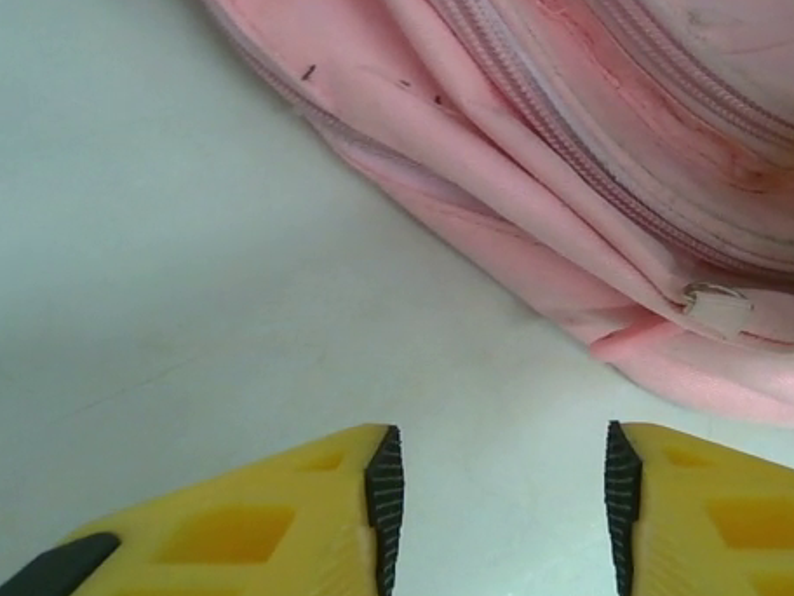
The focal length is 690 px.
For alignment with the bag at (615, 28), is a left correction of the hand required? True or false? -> False.
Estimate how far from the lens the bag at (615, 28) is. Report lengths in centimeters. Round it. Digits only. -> 15
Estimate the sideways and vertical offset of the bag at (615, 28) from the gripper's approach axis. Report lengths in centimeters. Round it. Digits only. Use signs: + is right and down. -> [2, -4]
